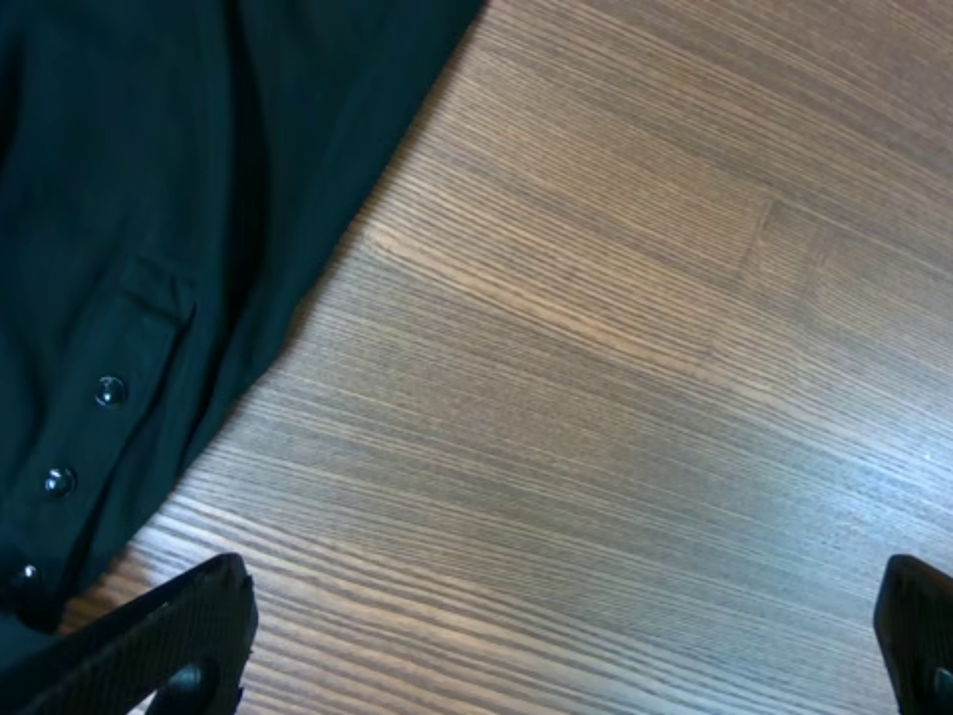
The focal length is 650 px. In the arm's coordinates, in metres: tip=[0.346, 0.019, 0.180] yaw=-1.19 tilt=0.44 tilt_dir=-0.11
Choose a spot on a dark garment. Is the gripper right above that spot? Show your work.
Dark garment: pixel (169, 132)
Spot straight below the gripper: (474, 402)
Offset right in the image ≈ -0.114 m
Offset up in the image ≈ 0.106 m
Image right, in the arm's axes = (cos(yaw), sin(yaw)) = (cos(-1.19), sin(-1.19)) = (0.372, -0.928)
Image up, in the arm's axes = (-sin(yaw), cos(yaw)) = (0.928, 0.372)
Move = offset right × image right + offset up × image up = -0.114 × (0.372, -0.928) + 0.106 × (0.928, 0.372) = (0.056, 0.145) m
Goal = tip + move = (0.346, 0.019) + (0.056, 0.145) = (0.402, 0.164) m
Distance to move = √(0.056² + 0.145²) = 0.155 m
Lined up (within 0.02 m)? 0.155 ≥ 0.02, so no
